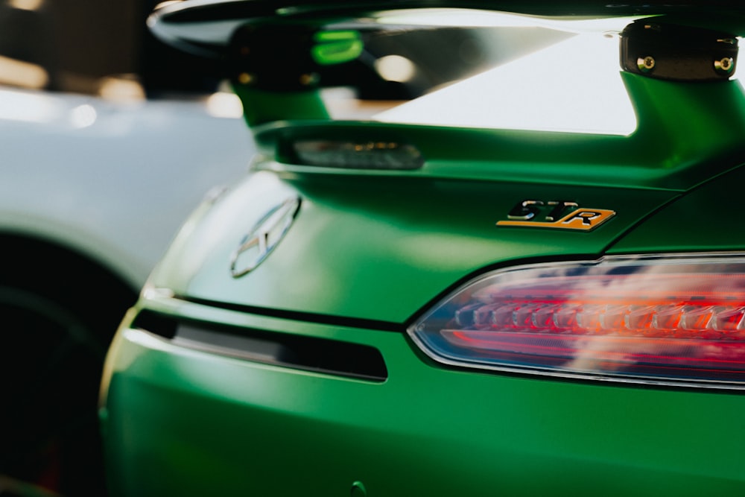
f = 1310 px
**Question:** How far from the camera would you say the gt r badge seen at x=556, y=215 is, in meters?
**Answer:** 1.68 m.

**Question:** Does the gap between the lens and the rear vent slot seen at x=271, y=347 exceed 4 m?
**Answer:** No.

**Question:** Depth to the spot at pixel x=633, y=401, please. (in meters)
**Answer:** 1.58 m.

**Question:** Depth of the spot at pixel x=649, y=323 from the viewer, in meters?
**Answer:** 1.62 m.

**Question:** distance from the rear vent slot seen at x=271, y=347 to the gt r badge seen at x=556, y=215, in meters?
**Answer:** 0.45 m.

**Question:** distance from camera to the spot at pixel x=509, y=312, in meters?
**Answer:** 1.69 m.

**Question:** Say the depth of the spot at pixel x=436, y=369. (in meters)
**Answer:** 1.68 m.

